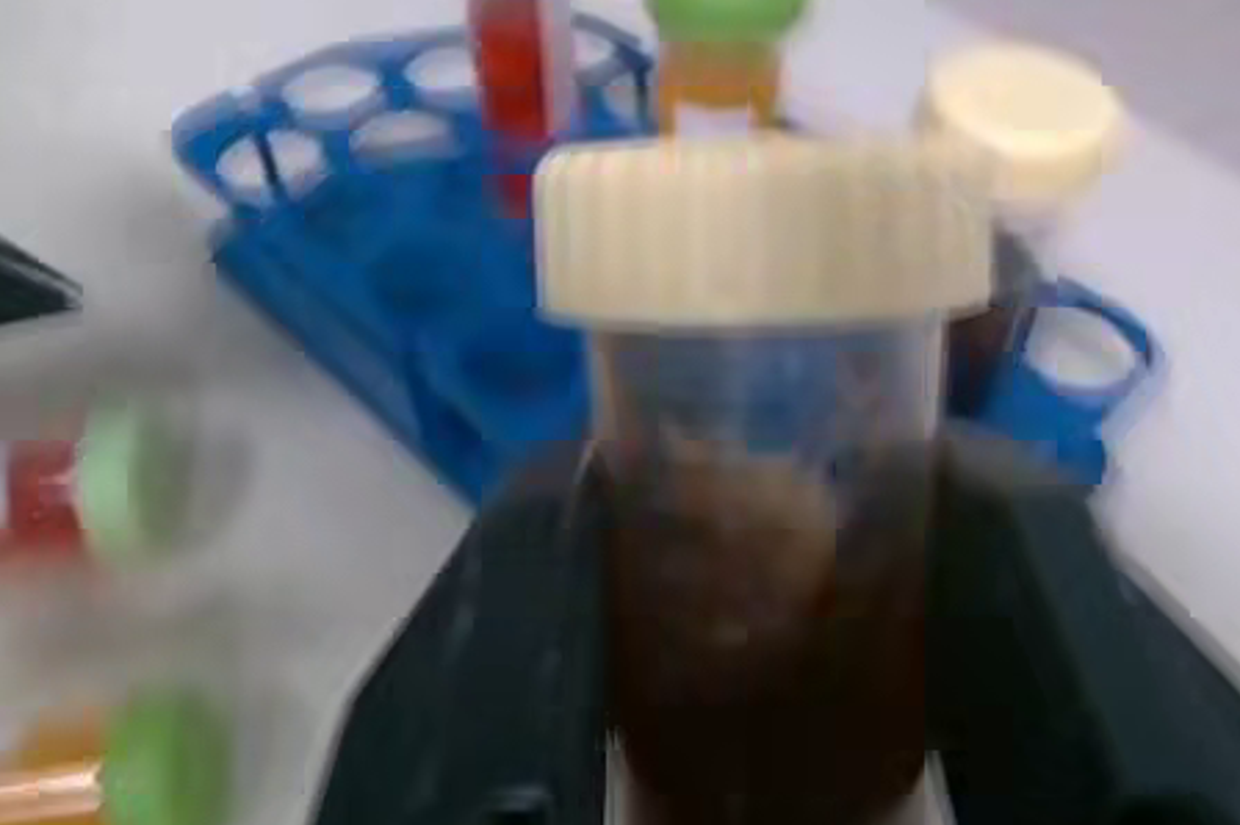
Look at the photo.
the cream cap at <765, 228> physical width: 1.3 centimetres.
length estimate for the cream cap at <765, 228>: 3.3 centimetres.
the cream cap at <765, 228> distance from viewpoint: 7.2 centimetres.
